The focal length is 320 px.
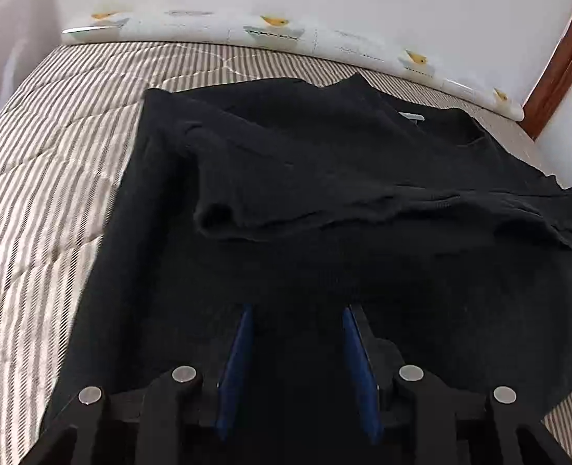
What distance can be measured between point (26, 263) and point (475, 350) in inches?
10.96

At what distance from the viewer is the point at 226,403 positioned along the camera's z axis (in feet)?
0.241

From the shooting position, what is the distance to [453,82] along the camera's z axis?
0.489 m

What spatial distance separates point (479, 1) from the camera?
39.2cm

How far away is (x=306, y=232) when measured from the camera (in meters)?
0.181

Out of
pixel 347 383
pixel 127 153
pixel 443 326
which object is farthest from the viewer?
pixel 127 153

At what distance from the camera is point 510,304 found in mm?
186

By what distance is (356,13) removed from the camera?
1.343 ft

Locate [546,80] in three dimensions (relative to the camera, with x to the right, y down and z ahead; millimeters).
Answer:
(637, -375, 530)

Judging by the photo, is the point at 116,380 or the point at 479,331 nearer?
the point at 116,380

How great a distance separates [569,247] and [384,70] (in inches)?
14.79

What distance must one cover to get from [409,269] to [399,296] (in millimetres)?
20

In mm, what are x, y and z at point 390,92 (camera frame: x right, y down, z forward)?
(152, -205, 424)

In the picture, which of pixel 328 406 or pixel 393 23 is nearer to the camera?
pixel 328 406

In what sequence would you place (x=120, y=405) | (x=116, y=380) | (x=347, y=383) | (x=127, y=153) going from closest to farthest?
(x=120, y=405) < (x=116, y=380) < (x=347, y=383) < (x=127, y=153)

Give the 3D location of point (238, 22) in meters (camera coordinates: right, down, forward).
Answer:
(-0.069, -0.291, 0.377)

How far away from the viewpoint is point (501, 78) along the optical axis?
531 mm

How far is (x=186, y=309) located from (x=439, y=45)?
58.7cm

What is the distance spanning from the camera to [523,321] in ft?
0.586

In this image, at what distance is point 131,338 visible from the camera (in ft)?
0.418

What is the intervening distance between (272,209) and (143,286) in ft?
0.267

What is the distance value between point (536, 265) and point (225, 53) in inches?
17.02
